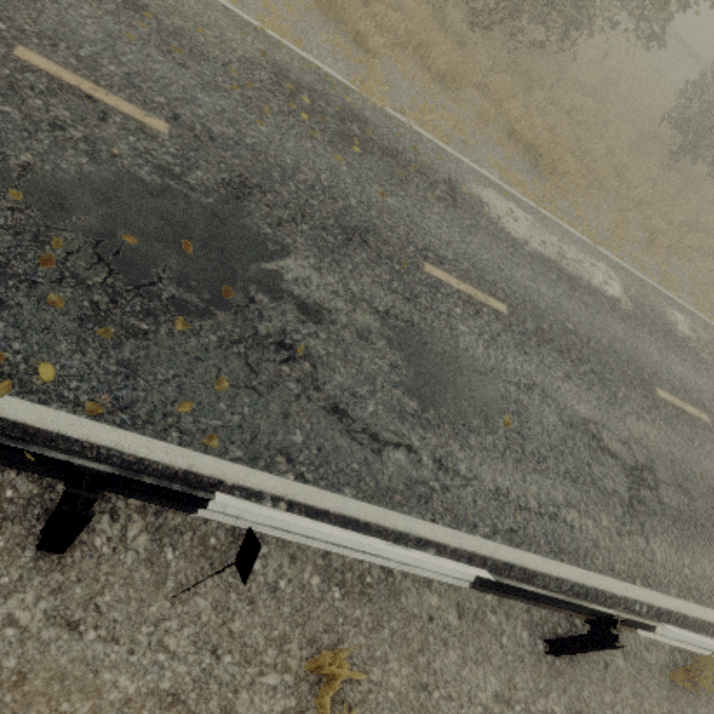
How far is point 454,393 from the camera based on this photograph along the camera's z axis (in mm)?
6664

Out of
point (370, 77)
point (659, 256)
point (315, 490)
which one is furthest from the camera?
point (659, 256)

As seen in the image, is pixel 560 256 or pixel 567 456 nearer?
pixel 567 456

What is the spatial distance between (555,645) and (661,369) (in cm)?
643

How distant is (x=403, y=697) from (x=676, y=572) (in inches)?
193

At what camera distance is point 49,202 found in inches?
182

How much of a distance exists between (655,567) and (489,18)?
12634 mm

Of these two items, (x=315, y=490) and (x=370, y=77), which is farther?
(x=370, y=77)

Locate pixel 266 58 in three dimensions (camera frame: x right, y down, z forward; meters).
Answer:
(-1.34, -4.15, 8.22)

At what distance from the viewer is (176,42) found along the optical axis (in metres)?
7.01

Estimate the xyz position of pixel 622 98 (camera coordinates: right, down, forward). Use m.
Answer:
(8.68, -8.50, 21.22)

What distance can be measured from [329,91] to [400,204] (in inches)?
87.3

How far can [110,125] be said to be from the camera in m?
5.51

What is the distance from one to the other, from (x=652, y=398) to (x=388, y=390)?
5776 millimetres

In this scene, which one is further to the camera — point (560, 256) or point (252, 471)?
point (560, 256)

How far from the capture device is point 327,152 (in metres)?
7.75

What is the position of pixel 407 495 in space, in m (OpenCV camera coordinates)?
(0.47, 1.39, 5.46)

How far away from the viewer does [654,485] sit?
8362 mm

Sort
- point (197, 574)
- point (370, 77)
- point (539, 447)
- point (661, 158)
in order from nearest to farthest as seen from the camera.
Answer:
point (197, 574)
point (539, 447)
point (370, 77)
point (661, 158)

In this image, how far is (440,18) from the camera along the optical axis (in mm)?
14113

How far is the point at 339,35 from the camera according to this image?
1067cm

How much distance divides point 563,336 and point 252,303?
5437 millimetres

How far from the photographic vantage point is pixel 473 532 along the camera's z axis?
227 inches
